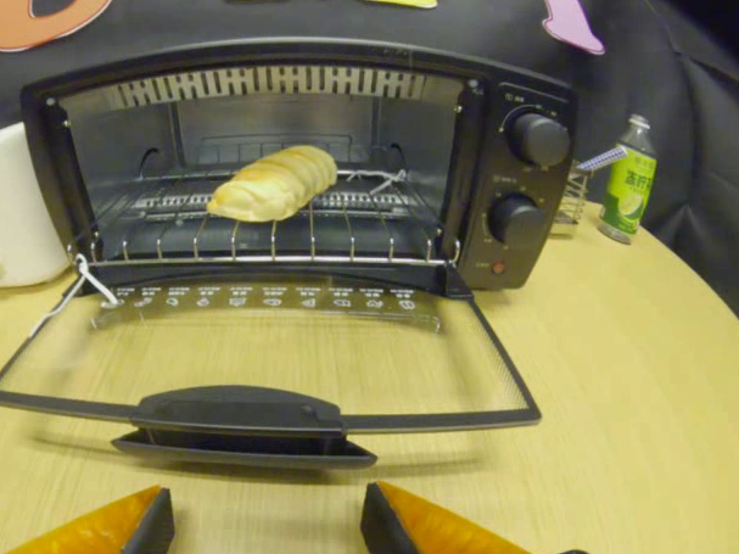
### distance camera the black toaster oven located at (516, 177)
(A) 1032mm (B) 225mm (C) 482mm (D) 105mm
B

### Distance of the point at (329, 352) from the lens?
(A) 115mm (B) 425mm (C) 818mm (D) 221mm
D

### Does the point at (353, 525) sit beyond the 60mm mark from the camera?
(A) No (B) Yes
B

